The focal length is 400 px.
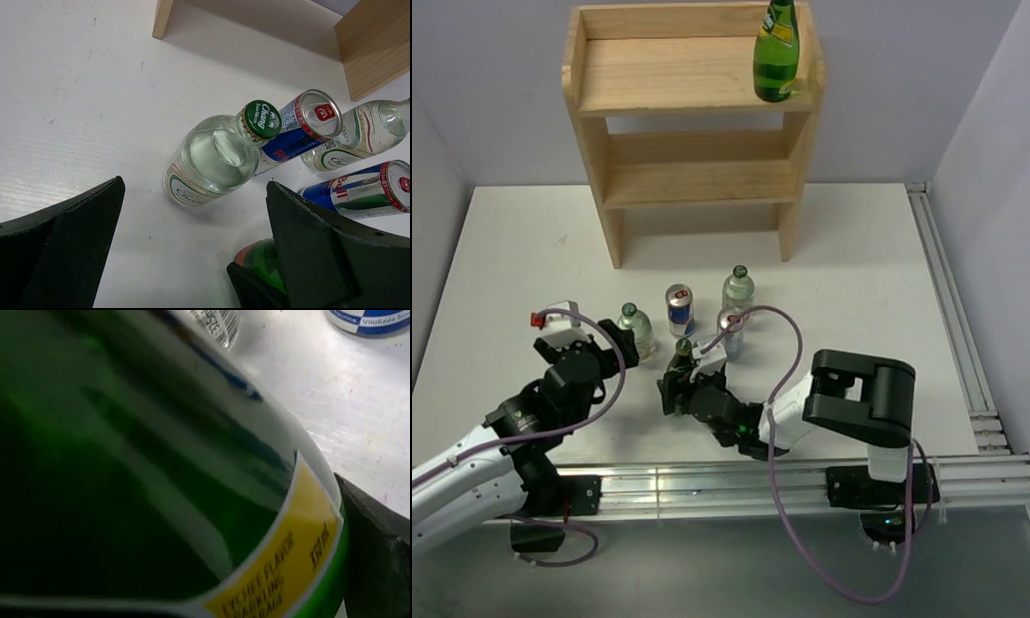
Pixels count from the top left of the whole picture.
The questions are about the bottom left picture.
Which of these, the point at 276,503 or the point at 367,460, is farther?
the point at 367,460

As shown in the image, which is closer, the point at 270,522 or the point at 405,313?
the point at 270,522

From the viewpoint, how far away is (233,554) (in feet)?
0.23

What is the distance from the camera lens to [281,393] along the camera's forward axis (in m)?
0.18

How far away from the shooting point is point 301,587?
8.3 cm

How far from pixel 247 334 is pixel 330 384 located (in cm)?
5.4

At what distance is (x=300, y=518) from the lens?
0.265 ft

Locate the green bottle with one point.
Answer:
[115, 500]

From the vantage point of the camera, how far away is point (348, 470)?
0.16 meters

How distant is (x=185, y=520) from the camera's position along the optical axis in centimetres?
6.5

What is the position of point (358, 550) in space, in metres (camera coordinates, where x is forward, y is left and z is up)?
(0.105, -0.042, -0.024)

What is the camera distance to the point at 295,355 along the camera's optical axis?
18.9 cm

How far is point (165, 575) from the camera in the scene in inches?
2.54

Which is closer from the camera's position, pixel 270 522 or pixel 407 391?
pixel 270 522

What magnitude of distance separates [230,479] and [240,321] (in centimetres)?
15.6

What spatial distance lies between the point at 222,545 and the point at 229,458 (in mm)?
15

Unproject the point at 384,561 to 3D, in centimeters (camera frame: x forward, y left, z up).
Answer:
(8.6, -4.0, -2.2)
